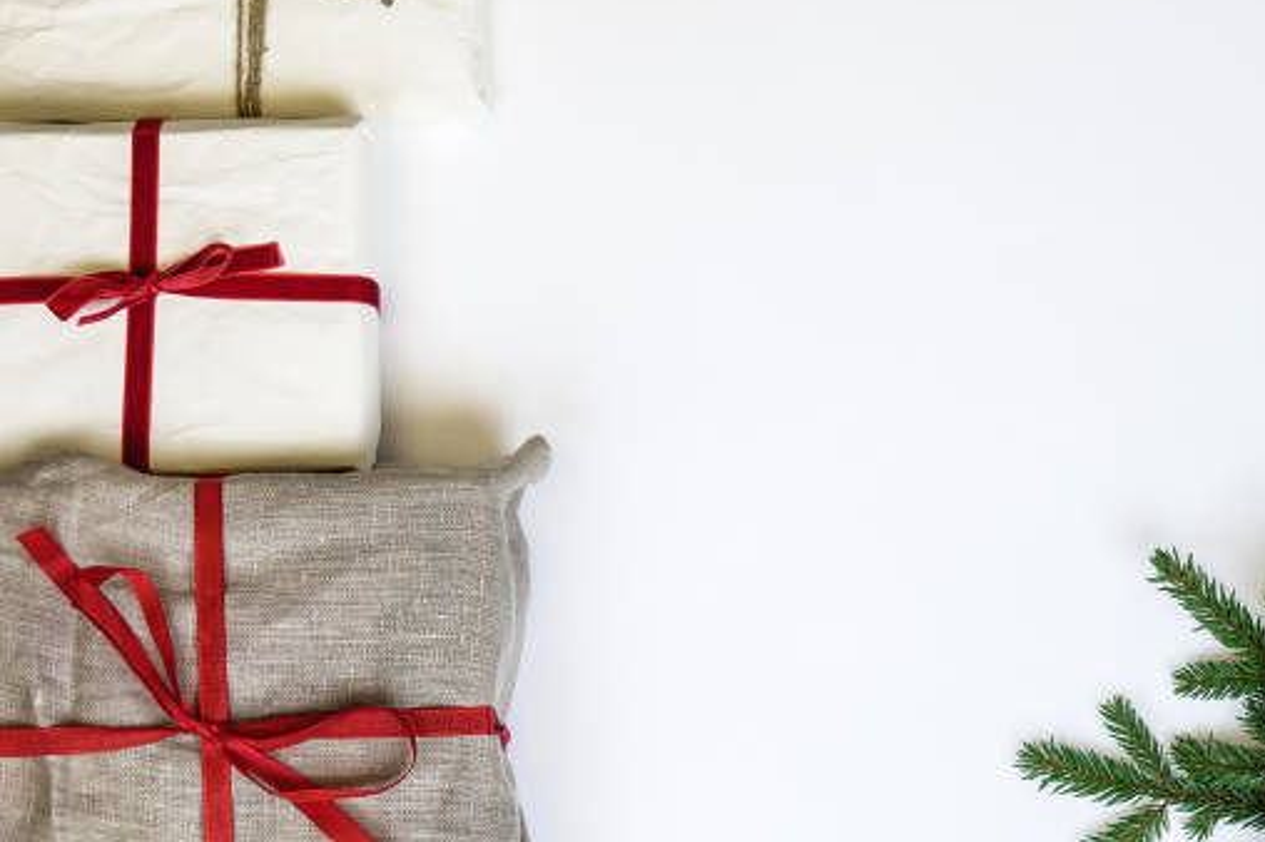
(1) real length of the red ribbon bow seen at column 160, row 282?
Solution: 3.6 inches
